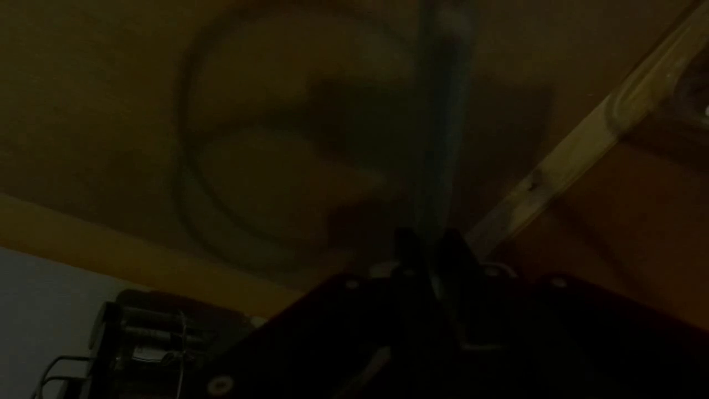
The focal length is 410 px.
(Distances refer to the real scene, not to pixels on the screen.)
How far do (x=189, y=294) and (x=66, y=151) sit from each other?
12.3 cm

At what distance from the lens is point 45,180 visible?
0.22 metres

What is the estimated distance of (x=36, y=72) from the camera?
18.8cm

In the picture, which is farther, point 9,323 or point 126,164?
point 9,323

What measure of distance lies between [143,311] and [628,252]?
385 mm

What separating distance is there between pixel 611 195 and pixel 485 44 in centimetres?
15.0

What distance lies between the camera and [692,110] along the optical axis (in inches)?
9.50

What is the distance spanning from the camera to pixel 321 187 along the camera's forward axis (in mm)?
261

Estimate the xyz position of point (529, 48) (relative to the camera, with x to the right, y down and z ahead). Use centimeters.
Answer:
(10.1, -9.0, 23.9)

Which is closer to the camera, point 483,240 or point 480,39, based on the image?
point 480,39

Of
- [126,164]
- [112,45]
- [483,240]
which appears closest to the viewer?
[112,45]

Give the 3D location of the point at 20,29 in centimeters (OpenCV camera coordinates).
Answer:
(-14.6, -7.5, 17.7)

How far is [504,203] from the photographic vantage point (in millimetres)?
312

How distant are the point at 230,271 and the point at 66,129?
0.13 m

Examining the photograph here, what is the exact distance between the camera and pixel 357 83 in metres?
0.23

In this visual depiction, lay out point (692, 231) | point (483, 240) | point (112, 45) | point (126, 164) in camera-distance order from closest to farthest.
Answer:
point (112, 45)
point (126, 164)
point (692, 231)
point (483, 240)

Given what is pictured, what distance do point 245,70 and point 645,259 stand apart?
0.27 meters

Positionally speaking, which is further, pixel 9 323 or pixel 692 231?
pixel 9 323

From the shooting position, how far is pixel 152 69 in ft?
0.65

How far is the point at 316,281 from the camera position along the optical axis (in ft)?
1.01

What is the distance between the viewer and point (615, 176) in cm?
29.2

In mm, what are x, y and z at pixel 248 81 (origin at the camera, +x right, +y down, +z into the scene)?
(-57, -63, 213)

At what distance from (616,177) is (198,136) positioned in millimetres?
283
